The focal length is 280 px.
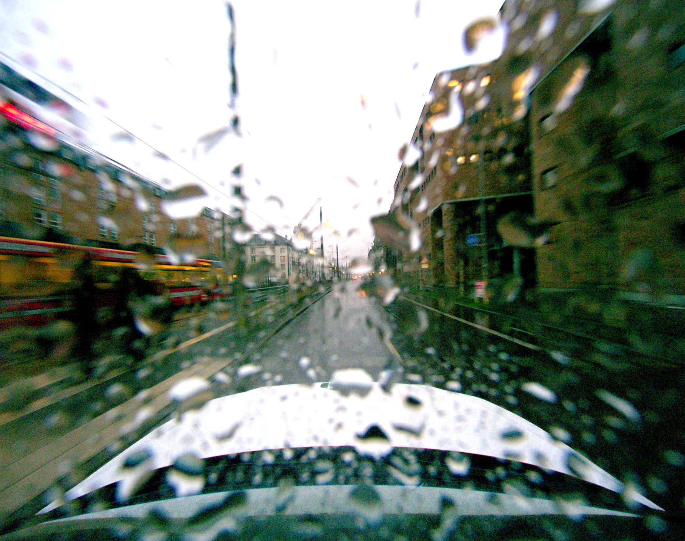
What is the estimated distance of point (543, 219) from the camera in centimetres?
1781

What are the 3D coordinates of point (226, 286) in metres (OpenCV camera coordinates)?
(-8.77, 1.23, 20.79)

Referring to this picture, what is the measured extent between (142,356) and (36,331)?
6836mm

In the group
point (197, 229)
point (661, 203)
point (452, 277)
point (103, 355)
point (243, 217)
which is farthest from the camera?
point (197, 229)

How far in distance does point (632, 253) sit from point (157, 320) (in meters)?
17.7

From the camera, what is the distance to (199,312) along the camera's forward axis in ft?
54.1

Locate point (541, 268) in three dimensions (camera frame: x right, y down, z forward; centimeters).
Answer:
(1280, -10, 1820)

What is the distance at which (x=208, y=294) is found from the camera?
1692cm

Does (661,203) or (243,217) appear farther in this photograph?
(661,203)

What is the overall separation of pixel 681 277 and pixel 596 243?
16.1 ft

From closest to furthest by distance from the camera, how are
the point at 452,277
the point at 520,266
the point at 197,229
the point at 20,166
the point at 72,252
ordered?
the point at 20,166 < the point at 72,252 < the point at 520,266 < the point at 452,277 < the point at 197,229

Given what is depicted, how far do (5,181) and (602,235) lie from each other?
21.0 m

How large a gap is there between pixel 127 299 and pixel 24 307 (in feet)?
22.4

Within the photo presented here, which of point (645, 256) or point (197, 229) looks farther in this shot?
point (197, 229)

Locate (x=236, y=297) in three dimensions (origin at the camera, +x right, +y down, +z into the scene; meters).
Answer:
(-2.88, 0.73, 7.52)

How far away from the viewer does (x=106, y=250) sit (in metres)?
11.0

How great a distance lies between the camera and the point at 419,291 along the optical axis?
1035 inches

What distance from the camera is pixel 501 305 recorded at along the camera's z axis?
13.6 metres

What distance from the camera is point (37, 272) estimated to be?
8452 millimetres

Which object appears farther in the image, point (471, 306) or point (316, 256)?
point (316, 256)

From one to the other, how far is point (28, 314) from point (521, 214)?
35538 millimetres

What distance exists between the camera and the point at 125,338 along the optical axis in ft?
15.2

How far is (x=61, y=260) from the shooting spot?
30.7ft
